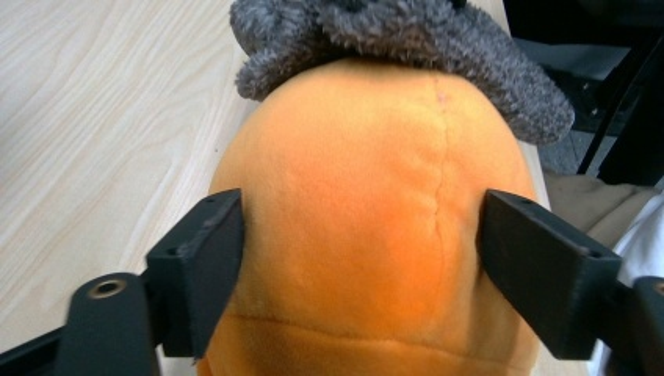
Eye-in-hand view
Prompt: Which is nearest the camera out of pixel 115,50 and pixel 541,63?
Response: Pixel 115,50

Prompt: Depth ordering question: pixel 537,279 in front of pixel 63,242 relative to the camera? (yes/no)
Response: Yes

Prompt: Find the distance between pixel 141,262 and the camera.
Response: 17.3 cm

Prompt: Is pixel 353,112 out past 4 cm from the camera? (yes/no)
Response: Yes

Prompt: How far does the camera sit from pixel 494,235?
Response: 8.2 cm

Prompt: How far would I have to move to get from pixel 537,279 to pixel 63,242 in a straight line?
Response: 21.4 cm

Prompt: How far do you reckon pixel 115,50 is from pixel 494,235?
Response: 31.4 cm

